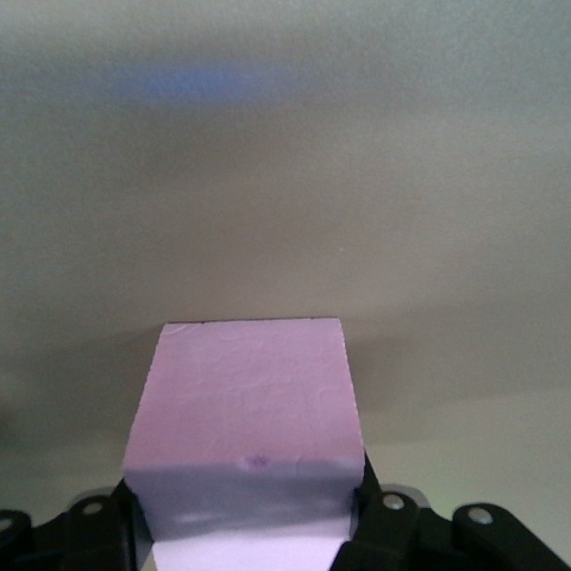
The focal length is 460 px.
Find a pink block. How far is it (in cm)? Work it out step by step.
Location: (244, 457)
Edges: (127, 444), (362, 444)
Size in the image = 362 − 127 = 235 px
Physical size ≈ 6.1 cm
Depth = focal length × physical size ÷ size in the image = 460 × 6.1 ÷ 235 = 11.9 cm
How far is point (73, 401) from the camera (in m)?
0.180
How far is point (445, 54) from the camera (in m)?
0.118
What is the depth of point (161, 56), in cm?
11.7
